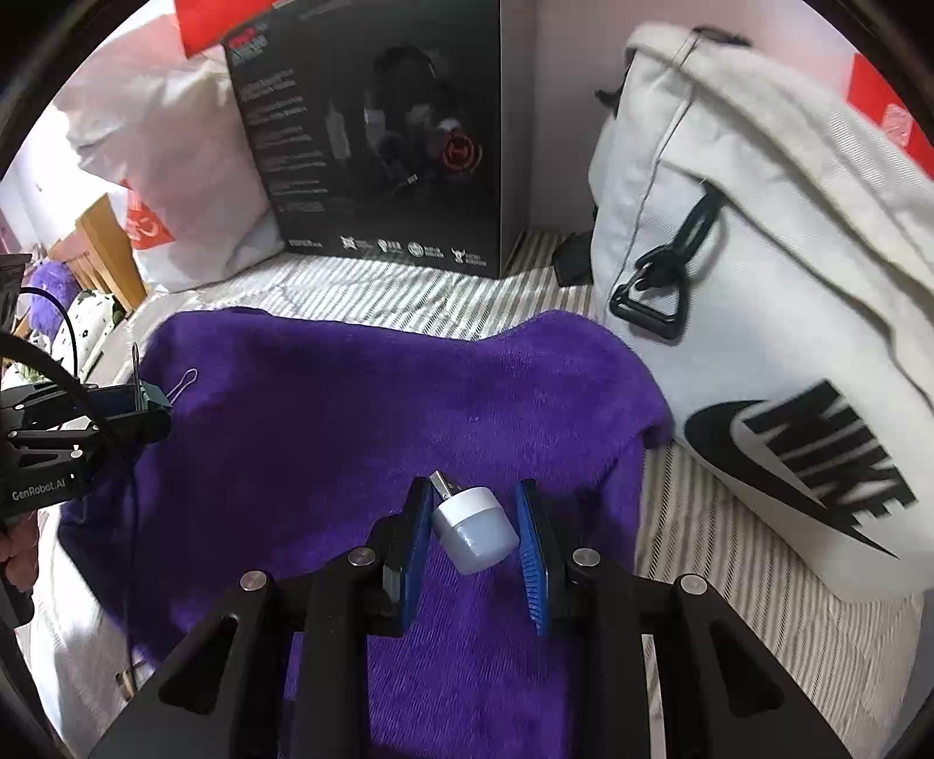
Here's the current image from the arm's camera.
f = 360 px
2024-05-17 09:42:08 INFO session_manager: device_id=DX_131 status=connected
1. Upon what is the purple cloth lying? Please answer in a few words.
On striped, light-coloured bedding
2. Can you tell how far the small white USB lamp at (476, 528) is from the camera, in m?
0.099
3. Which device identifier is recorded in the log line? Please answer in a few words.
DX_131
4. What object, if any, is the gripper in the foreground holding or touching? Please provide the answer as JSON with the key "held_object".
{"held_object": "small white rounded object with a metal plug"}
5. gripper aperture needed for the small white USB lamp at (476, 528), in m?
0.021
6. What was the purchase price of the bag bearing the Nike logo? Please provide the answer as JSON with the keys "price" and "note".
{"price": null, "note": "The price cannot be determined from the photo."}
